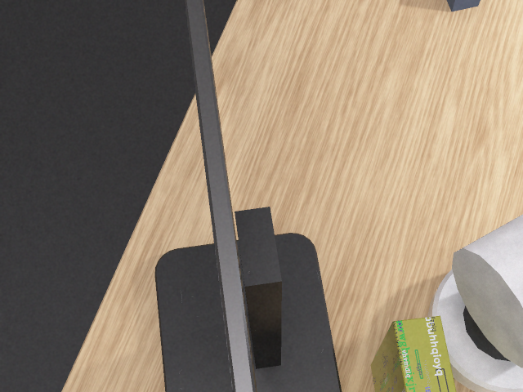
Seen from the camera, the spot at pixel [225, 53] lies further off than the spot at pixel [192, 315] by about 14 cm.
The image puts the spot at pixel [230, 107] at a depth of 90 cm.
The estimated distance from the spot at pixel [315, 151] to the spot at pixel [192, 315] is 23 cm.
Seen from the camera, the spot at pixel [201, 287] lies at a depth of 81 cm.
